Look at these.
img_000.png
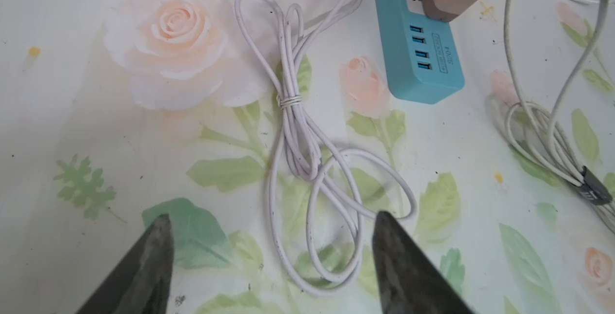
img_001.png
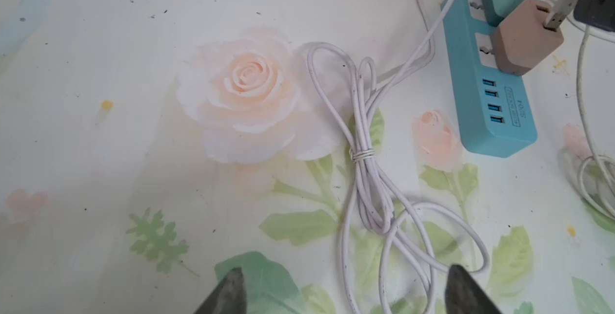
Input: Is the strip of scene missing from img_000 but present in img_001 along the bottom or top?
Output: top
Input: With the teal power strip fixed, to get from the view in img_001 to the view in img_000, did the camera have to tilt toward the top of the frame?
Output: no
